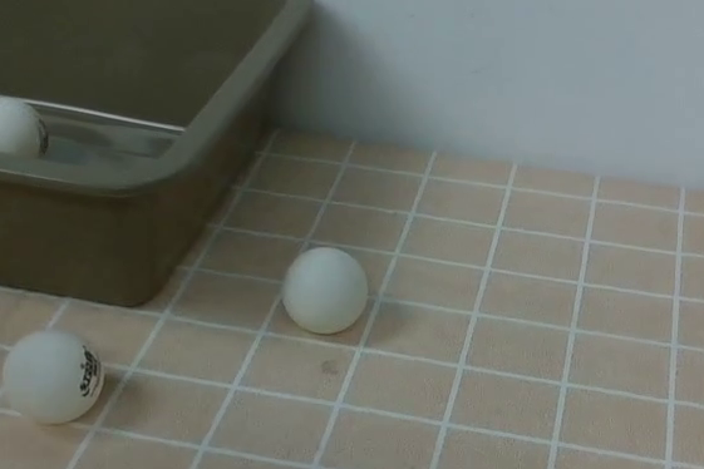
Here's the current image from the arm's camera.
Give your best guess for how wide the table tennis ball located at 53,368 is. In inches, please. About 1.5 inches.
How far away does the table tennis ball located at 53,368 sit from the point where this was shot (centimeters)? About 46.2 centimeters.
